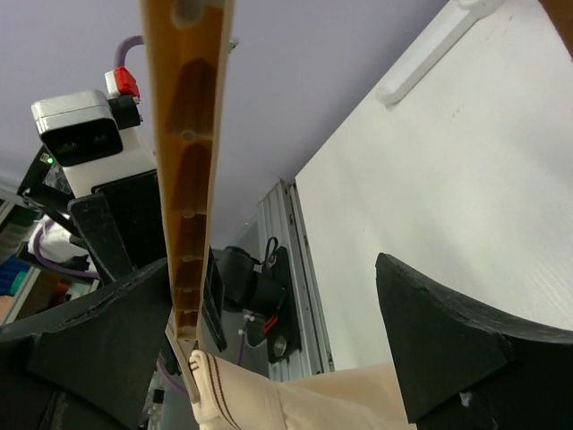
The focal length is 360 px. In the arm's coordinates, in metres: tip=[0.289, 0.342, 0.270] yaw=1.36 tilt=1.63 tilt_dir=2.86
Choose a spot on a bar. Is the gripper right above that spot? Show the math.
Bar: pixel (188, 179)
Going straight down, the gripper lands at: (536, 394)
Gap right in the image ≈ 0.037 m (as if seen from straight overhead; perspective puts the point's pixel left of the landing spot)
Gap up in the image ≈ -0.025 m (as if seen from straight overhead; perspective puts the point's pixel above the landing spot)
Image right, in the arm's axes = (cos(yaw), sin(yaw)) = (cos(1.36), sin(1.36)) = (0.209, 0.978)
Image up, in the arm's axes = (-sin(yaw), cos(yaw)) = (-0.978, 0.209)
Move = gap right · image right + gap up · image up = 0.037 · (0.209, 0.978) + (-0.025) · (-0.978, 0.209) = (0.032, 0.031) m
Target = tip + move = (0.289, 0.342) + (0.032, 0.031) = (0.321, 0.373) m
Length of the move = √(0.032² + 0.031²) = 0.045 m
Lined up (within 0.02 m)? 0.045 ≥ 0.02, so no
